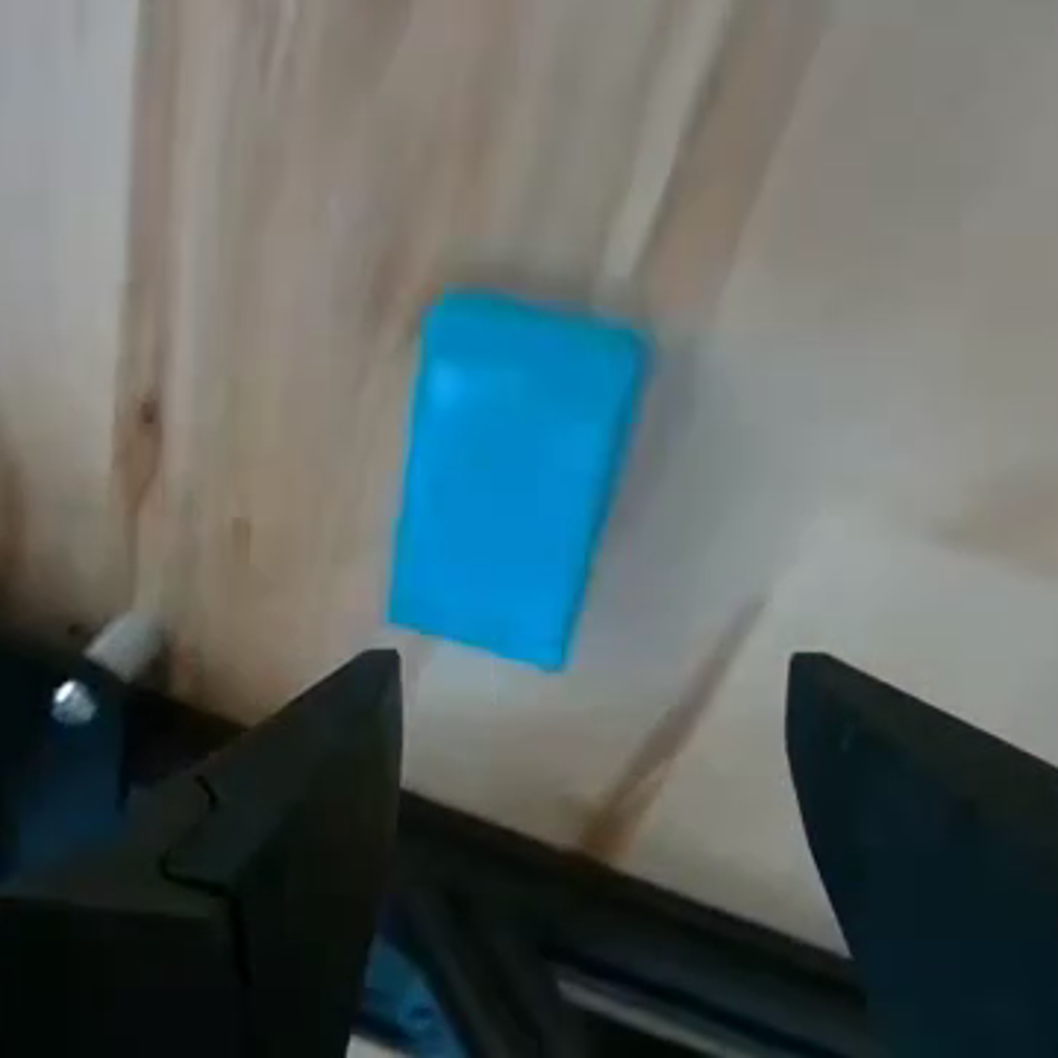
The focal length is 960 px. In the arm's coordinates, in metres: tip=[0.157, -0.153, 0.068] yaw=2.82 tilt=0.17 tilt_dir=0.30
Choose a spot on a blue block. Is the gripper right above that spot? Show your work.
Blue block: at (515, 480)
Going straight down, the gripper lands at: (606, 495)
Offset right in the image ~ -0.015 m
Offset up in the image ~ 0.001 m
Image right, in the arm's axes = (cos(yaw), sin(yaw)) = (cos(2.82), sin(2.82)) = (-0.949, 0.316)
Image up, in the arm's axes = (-sin(yaw), cos(yaw)) = (-0.316, -0.949)
Move = offset right * image right + offset up * image up = -0.015 * (-0.949, 0.316) + 0.001 * (-0.316, -0.949) = (0.014, -0.006) m
New position = tip + move = (0.157, -0.153) + (0.014, -0.006) = (0.171, -0.159) m
Length of the move = sqrt(0.014**2 + (-0.006)**2) = 0.015 m
Lined up (within 0.02 m)? 0.015 < 0.02, so yes
